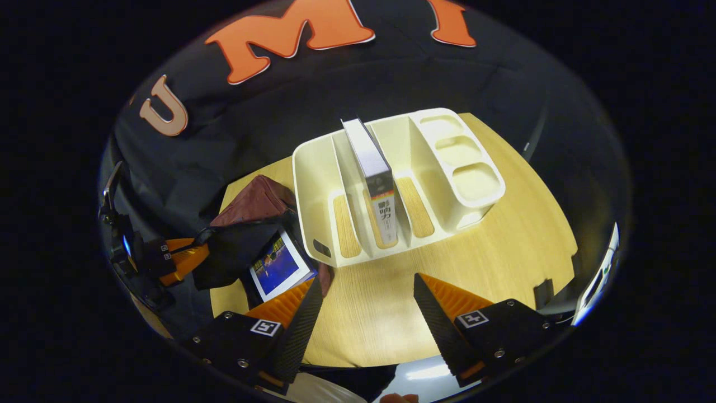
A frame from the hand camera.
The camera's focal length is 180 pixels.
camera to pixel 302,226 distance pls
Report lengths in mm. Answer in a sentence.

The distance from the camera to pixel 302,226 comes out to 275 millimetres.

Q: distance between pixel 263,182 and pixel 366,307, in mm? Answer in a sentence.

The distance of pixel 263,182 from pixel 366,307 is about 403 millimetres.

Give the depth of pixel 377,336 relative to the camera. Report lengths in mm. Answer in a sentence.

The camera is separated from pixel 377,336 by 254 millimetres.

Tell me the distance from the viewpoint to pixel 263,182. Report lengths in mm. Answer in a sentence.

The distance from the camera to pixel 263,182 comes out to 408 millimetres.

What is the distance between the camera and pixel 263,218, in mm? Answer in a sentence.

The distance between the lens and pixel 263,218 is 264 millimetres.

